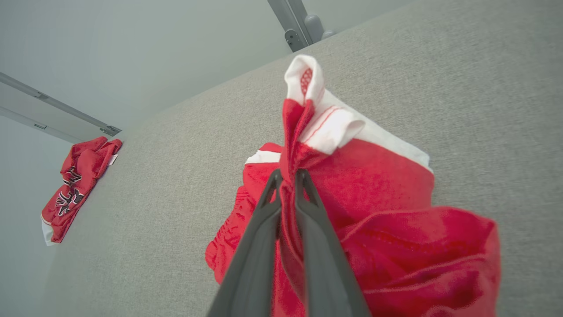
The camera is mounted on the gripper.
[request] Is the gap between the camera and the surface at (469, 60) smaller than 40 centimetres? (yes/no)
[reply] Yes
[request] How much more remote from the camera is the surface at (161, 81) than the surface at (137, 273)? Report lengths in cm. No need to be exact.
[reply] It's 48 centimetres farther away.
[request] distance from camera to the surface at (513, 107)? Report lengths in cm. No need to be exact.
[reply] Its depth is about 17 centimetres.
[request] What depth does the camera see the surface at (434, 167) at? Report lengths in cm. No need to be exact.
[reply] The camera is 18 centimetres from the surface at (434, 167).
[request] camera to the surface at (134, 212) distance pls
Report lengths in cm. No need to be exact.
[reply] Around 35 centimetres.
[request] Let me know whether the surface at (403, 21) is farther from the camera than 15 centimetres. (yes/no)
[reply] Yes
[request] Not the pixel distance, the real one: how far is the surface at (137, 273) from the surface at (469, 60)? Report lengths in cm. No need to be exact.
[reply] About 47 centimetres apart.
